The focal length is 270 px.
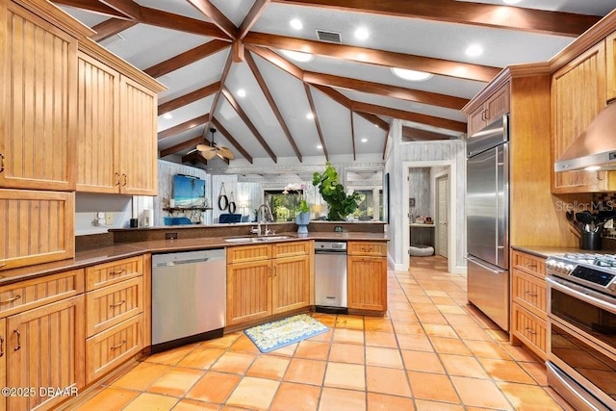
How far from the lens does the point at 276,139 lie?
791 cm

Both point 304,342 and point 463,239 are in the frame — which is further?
point 463,239

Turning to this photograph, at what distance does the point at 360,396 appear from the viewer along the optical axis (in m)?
1.76

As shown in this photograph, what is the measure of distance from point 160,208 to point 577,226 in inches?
324

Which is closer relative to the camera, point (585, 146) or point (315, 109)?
point (585, 146)

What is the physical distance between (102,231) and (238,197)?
6701mm

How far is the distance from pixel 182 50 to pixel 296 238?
342 centimetres

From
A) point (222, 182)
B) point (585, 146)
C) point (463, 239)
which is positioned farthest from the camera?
point (222, 182)

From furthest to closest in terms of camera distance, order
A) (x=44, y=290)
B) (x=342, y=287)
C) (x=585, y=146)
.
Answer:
(x=342, y=287) → (x=585, y=146) → (x=44, y=290)

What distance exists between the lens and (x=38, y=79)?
1.63 metres

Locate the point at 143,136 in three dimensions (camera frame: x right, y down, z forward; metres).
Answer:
(-1.54, -0.65, 2.51)

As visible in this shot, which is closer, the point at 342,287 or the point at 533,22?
the point at 533,22

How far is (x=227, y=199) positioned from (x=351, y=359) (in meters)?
7.85

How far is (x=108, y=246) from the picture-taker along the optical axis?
2420mm

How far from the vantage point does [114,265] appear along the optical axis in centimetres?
192

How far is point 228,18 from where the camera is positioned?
3.40 m

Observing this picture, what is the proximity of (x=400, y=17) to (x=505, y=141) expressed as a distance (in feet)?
5.02

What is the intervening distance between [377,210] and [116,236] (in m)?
6.99

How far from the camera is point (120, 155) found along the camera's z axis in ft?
7.52

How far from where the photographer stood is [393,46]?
3.12 m

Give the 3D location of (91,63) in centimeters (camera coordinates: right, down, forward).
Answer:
(-163, -108, 203)

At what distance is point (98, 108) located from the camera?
2.10m

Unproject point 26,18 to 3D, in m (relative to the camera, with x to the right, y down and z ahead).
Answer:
(-1.63, -1.08, 1.56)
